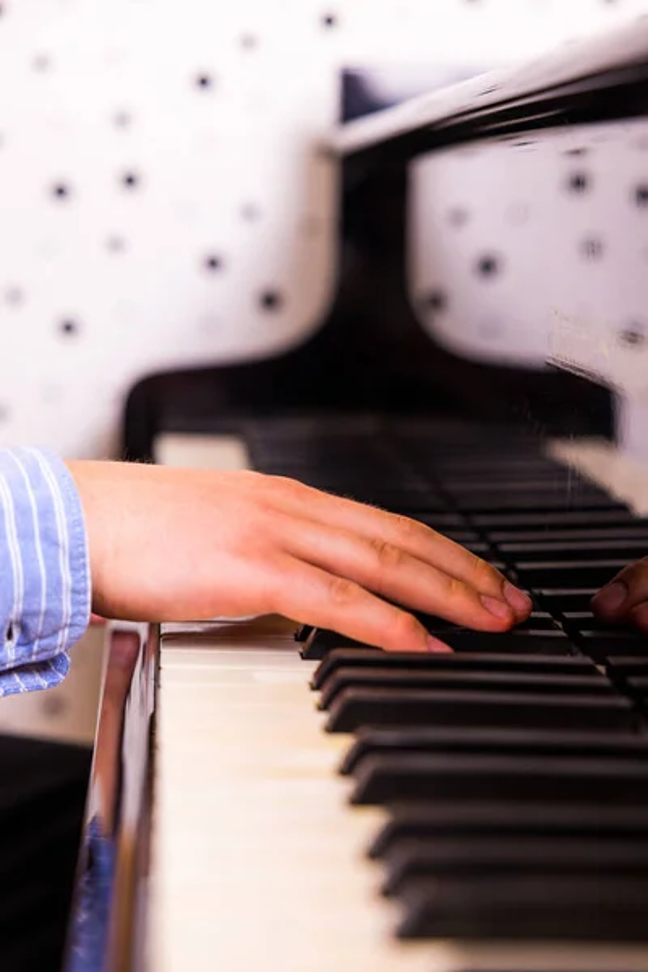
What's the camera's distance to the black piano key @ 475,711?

63.8 cm

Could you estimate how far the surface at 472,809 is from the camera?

57.7 cm

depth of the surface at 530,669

67.6 cm

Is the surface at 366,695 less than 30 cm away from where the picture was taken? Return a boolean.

false

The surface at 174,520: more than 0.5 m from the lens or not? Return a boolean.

true

